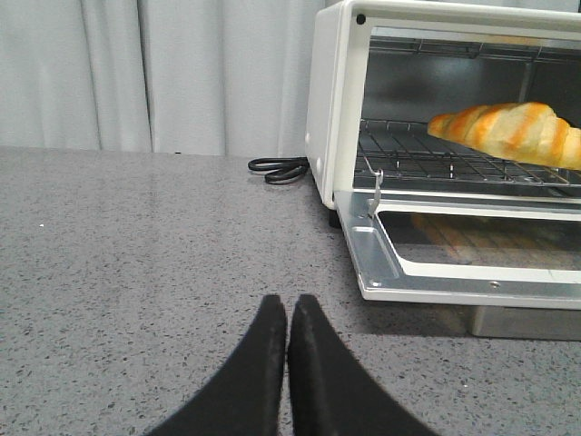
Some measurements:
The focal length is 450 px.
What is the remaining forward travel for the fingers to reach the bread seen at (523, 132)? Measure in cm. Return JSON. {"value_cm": 29.1}
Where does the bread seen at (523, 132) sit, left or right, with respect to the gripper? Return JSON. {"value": "right"}
